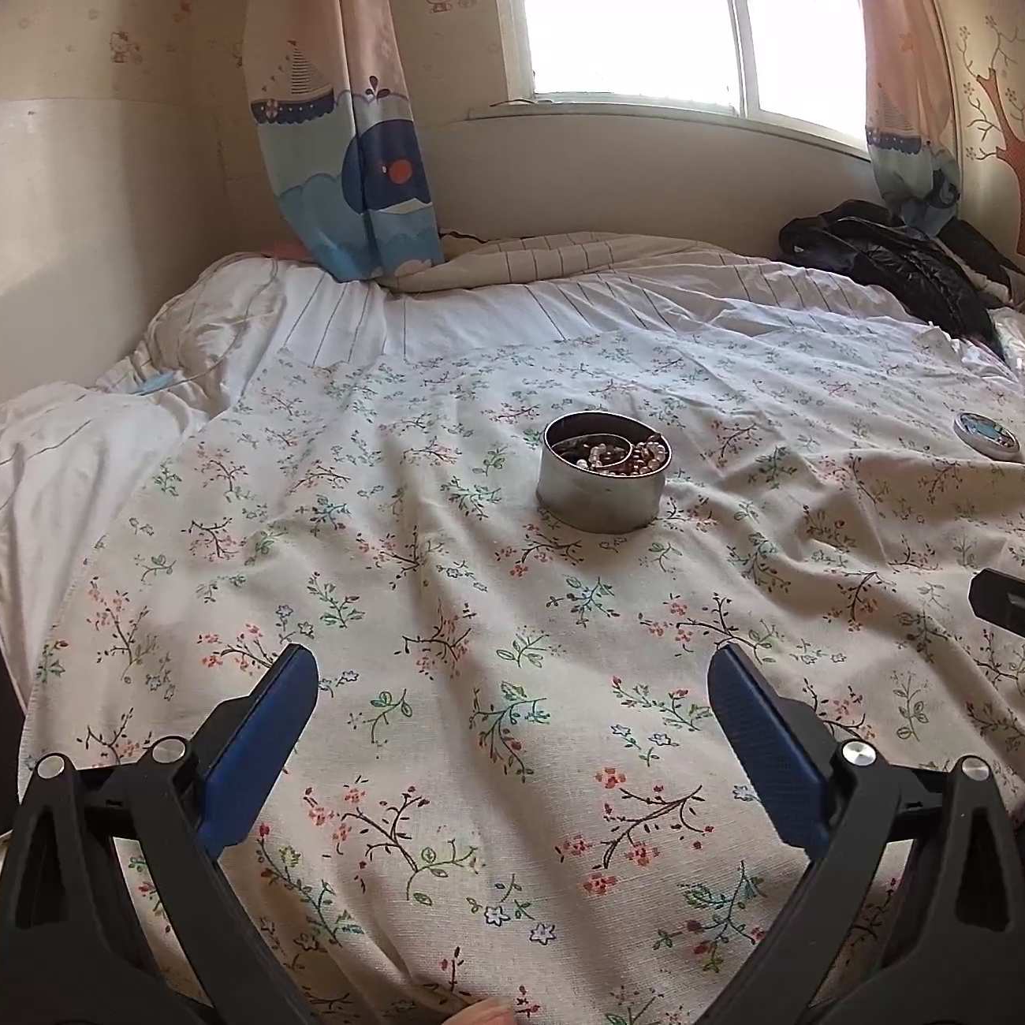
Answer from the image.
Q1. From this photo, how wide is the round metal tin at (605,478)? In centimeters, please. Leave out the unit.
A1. 9.1

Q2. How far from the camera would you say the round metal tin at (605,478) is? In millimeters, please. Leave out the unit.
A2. 322

